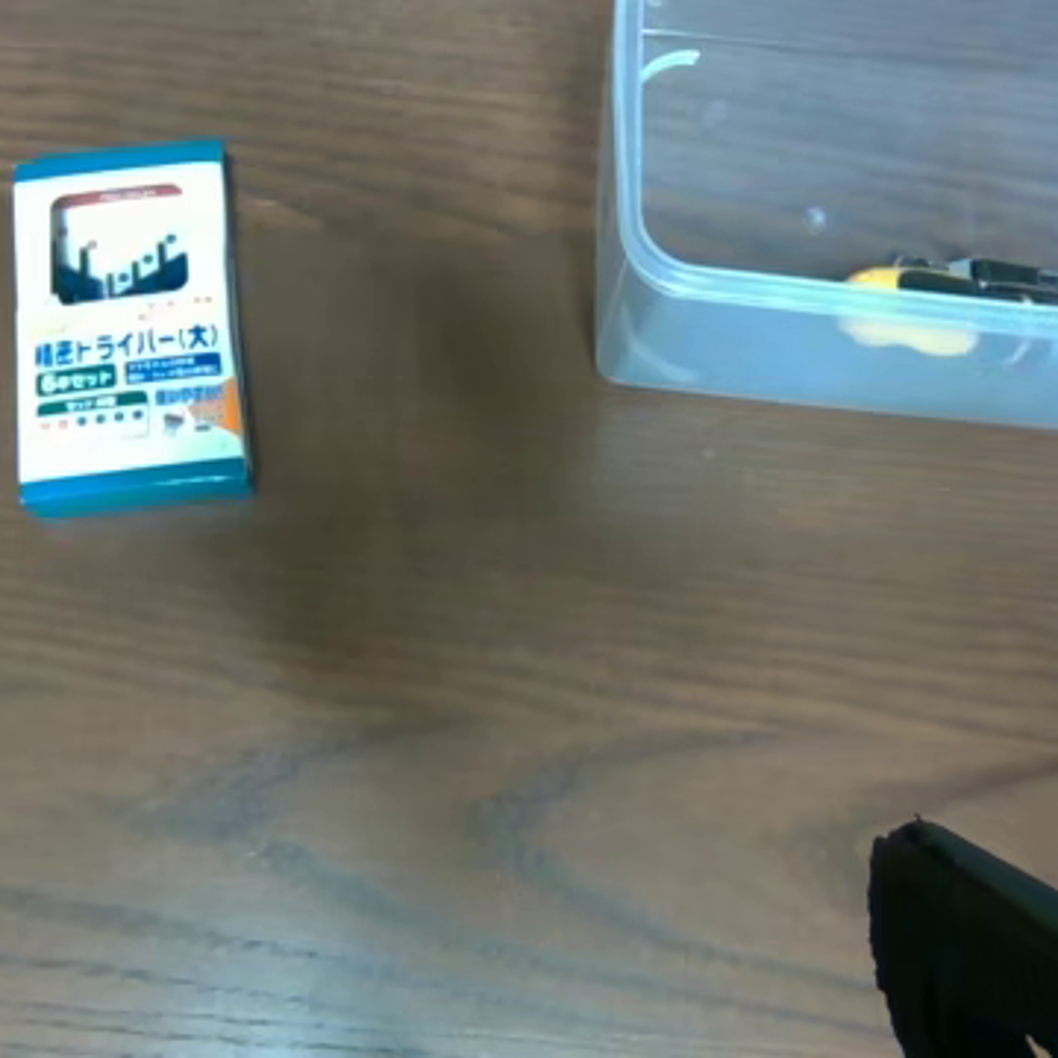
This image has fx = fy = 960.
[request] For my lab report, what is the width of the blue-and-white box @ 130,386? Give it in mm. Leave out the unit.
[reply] 76
